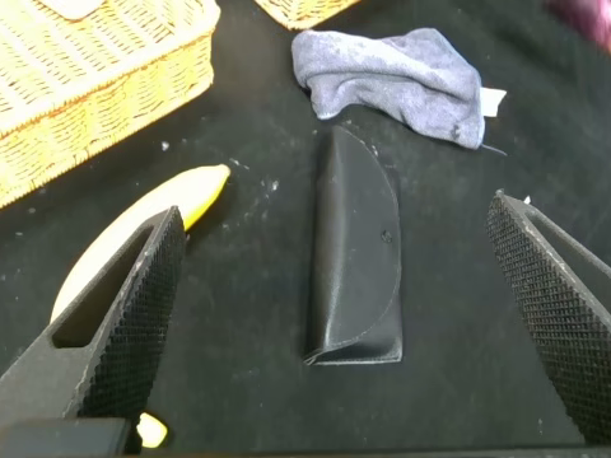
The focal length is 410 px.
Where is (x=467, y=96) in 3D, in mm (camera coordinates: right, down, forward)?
(156, -128, 395)

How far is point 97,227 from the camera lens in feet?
0.926

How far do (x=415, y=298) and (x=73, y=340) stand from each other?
0.899 ft

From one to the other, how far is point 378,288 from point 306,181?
0.357 feet

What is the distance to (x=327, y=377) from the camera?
0.907 ft

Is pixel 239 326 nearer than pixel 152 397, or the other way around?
pixel 152 397

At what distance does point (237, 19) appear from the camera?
15.48 inches

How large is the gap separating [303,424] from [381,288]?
101 millimetres

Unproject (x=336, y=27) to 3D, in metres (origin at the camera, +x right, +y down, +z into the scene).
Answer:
(0.032, -0.207, 0.420)

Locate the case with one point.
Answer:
(351, 255)

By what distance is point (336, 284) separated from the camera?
0.268m

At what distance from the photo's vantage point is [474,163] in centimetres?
38.7

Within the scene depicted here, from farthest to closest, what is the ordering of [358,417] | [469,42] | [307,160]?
[469,42] → [307,160] → [358,417]

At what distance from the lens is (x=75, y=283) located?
234mm

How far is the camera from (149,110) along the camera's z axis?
0.315m

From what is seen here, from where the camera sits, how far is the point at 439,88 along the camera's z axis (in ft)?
1.247

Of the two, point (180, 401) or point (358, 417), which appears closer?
point (180, 401)

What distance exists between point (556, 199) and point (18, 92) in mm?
471
